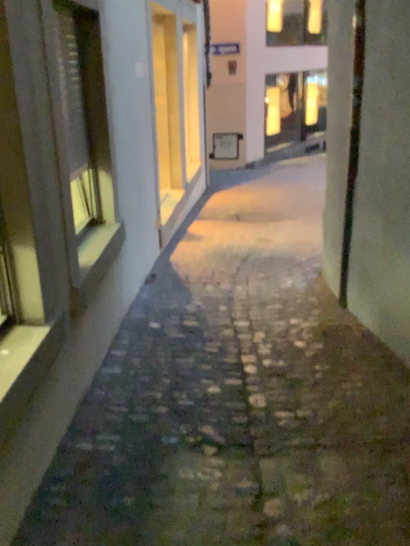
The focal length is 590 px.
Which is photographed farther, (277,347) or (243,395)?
(277,347)

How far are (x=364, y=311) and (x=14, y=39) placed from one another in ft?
8.25

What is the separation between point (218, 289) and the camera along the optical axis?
441 centimetres

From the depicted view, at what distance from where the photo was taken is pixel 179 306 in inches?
158

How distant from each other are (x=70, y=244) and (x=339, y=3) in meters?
2.34

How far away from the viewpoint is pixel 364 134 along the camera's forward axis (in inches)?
133

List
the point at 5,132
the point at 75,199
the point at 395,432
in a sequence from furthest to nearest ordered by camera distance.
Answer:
1. the point at 75,199
2. the point at 395,432
3. the point at 5,132

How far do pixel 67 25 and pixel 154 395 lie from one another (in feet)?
5.57

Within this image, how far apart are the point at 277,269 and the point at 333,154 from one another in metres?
1.39

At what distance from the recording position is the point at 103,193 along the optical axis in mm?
3287

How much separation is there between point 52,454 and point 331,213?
2.46m

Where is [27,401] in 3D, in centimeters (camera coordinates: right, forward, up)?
(-60, 197, -44)

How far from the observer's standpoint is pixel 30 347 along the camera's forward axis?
6.41 ft

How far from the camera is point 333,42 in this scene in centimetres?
364

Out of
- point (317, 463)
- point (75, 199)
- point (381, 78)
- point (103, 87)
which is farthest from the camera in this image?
point (103, 87)

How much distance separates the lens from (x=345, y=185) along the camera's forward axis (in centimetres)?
374

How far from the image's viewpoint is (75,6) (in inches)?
104

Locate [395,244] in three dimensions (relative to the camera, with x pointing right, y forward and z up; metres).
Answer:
(0.96, 3.01, 0.15)

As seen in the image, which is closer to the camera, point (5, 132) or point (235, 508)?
point (5, 132)

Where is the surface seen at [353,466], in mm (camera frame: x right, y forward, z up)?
(550, 2218, -716)

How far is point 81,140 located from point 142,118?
1.73 m

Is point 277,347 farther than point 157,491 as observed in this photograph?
Yes

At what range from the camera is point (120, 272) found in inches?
144
